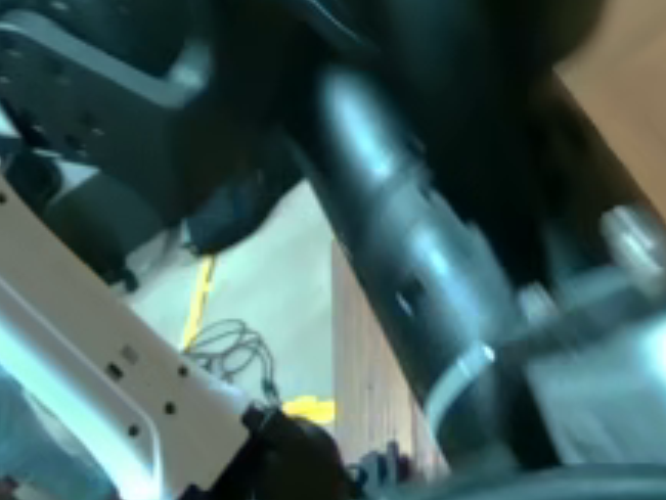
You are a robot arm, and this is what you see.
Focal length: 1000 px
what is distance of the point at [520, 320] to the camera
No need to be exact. Its depth is about 0.16 m.
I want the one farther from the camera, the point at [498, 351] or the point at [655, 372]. The point at [498, 351] is deeper.
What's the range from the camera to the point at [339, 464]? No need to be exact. Somewhere near 0.49 m.
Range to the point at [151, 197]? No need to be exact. It's about 0.21 m away.
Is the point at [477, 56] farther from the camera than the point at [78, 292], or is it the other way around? The point at [78, 292] sits farther back.
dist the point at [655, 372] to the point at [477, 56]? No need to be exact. Around 0.09 m, point to point.
